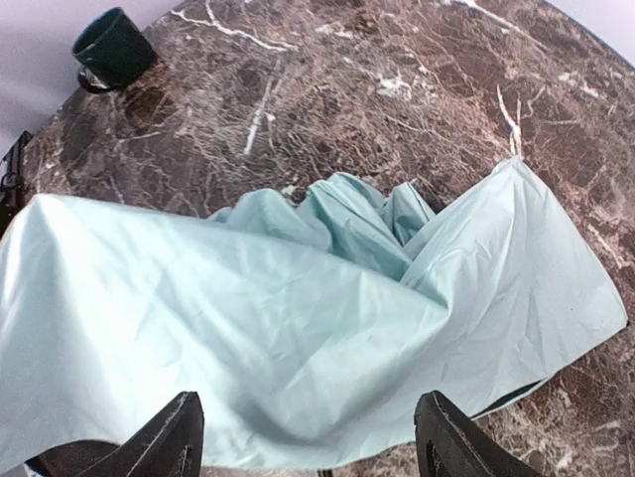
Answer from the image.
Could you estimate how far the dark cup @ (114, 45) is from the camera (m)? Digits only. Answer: 0.324
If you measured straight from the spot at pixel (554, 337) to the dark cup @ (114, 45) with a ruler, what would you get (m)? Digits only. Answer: 0.523
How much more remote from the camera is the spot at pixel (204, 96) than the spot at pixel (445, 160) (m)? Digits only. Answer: 0.091
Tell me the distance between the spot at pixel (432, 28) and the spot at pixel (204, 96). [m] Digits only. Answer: 0.247
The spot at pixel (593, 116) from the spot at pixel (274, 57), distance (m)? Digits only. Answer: 0.318
